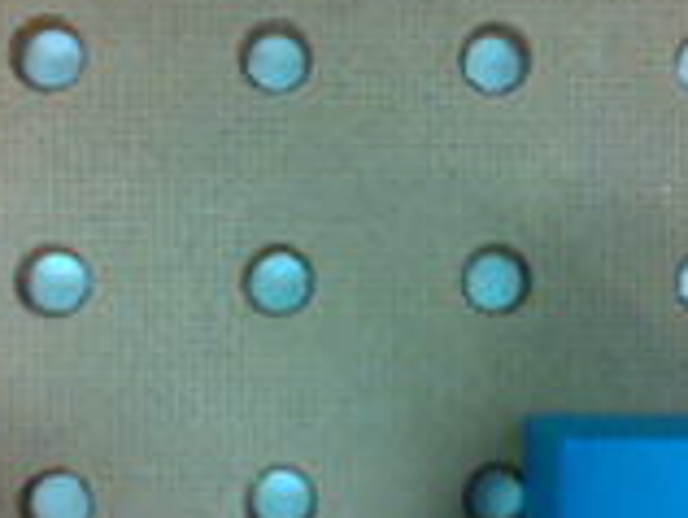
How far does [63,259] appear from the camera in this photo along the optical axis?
15.1 centimetres

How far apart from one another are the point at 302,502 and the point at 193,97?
0.155 ft

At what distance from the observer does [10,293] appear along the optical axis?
0.487 feet

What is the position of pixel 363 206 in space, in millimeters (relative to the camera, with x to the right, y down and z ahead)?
(2, -6, 151)

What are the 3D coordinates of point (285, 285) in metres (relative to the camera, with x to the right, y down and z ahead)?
(-0.007, 0.003, 0.152)

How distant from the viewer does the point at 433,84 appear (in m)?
0.152

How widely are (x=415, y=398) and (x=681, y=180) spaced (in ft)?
0.129

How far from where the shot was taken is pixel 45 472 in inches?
5.83

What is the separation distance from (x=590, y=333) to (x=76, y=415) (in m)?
0.059

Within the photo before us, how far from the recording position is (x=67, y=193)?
14.9cm

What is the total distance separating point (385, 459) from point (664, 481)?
0.116ft

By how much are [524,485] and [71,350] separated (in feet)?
0.173

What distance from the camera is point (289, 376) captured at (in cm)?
15.0

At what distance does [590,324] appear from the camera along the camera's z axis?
0.152 m

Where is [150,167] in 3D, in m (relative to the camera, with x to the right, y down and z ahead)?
(-0.022, -0.010, 0.150)

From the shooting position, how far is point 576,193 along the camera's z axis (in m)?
0.153

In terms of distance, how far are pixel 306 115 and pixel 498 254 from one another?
0.089ft

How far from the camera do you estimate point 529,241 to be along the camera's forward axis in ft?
0.499
